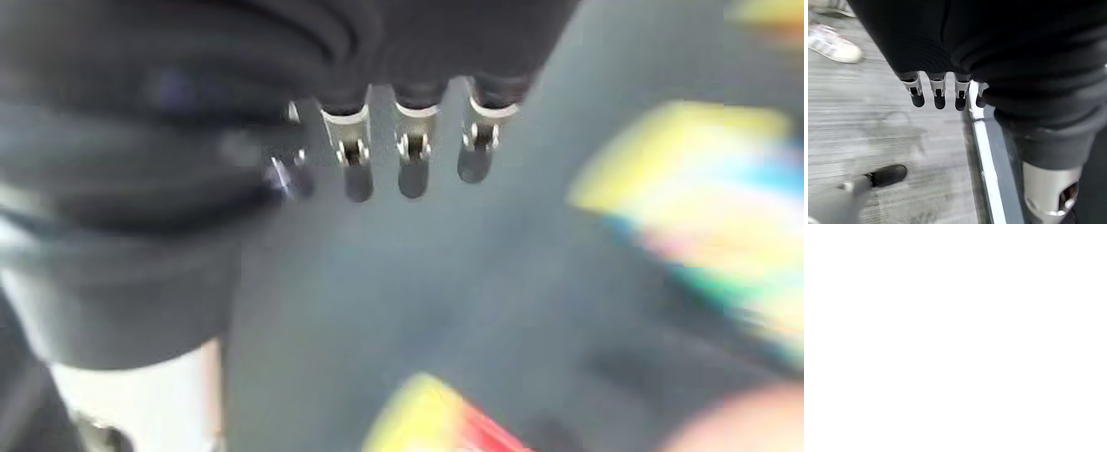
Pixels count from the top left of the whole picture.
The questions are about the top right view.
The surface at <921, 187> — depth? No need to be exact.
22 in
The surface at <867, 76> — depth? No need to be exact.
24 in
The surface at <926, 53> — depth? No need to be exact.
3 in
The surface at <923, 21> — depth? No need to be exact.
2 in
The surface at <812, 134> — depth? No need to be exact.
20 in
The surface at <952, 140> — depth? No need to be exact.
25 in
